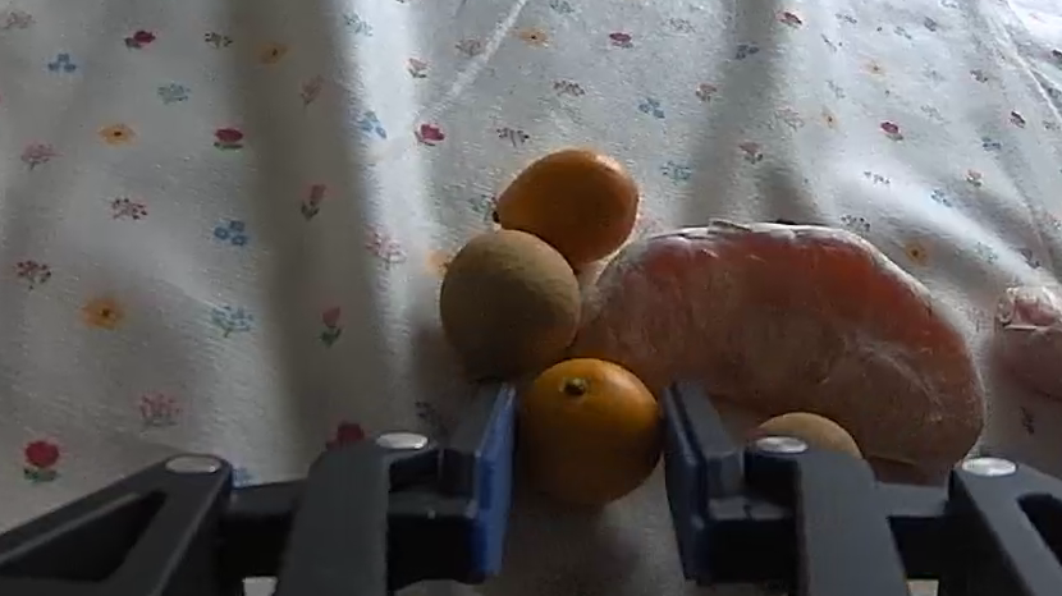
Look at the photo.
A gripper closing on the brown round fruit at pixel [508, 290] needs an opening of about 2.6 cm.
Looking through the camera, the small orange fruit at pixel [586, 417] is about 14.3 cm away.
